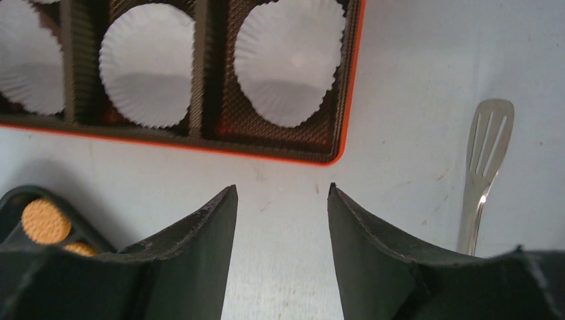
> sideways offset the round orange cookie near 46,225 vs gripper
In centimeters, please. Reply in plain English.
That's 23.7 cm to the left.
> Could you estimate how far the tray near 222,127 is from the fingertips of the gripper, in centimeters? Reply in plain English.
11.4 cm in a straight line.
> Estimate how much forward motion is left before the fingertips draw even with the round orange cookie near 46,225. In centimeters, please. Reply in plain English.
Approximately 4.8 cm.
